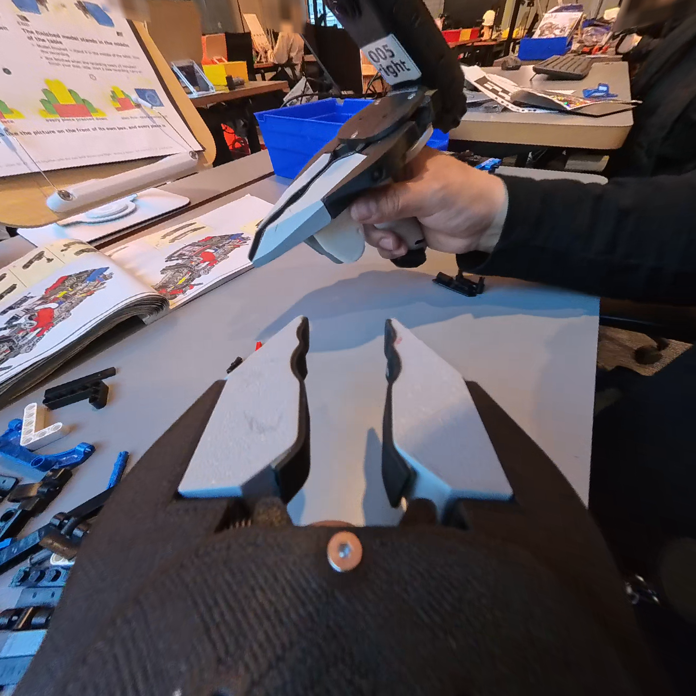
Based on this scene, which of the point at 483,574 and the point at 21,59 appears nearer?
the point at 483,574

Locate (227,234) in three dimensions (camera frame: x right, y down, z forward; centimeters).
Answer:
(-17.2, -16.2, 41.6)

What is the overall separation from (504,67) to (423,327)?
154.6 centimetres

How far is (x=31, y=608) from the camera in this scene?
13.4 cm

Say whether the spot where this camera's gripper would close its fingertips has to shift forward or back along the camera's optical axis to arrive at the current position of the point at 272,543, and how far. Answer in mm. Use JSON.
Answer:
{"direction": "back", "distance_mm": 102}

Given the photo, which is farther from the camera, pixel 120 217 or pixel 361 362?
pixel 120 217

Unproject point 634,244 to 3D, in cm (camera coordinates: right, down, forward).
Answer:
(22.7, -8.2, 23.1)

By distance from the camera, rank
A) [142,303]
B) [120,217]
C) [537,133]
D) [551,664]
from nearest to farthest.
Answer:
[551,664] → [142,303] → [120,217] → [537,133]

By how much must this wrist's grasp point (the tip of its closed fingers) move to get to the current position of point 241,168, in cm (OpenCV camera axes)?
(-23.9, -39.0, 50.5)

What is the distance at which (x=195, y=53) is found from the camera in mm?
1586

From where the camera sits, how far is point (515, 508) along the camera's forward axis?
0.060 meters

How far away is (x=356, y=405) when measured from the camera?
0.210 m

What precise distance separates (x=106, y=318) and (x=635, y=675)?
1.111ft

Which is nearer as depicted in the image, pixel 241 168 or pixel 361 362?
pixel 361 362

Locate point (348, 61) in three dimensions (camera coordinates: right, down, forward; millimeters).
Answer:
(5, -2623, 2669)

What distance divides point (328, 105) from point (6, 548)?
804mm

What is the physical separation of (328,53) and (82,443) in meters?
3.647

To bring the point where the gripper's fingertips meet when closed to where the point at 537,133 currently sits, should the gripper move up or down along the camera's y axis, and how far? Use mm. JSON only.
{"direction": "up", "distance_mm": 367}

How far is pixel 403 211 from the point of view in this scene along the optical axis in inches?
8.43

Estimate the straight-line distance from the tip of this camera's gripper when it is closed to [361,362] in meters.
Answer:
0.091

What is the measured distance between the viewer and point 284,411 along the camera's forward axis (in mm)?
82

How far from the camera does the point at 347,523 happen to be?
0.521 feet

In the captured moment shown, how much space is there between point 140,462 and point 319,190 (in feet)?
0.603

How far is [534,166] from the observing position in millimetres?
579

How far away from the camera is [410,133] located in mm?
181

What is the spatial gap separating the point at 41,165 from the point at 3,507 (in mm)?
370

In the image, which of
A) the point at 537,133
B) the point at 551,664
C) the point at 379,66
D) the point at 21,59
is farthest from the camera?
the point at 537,133
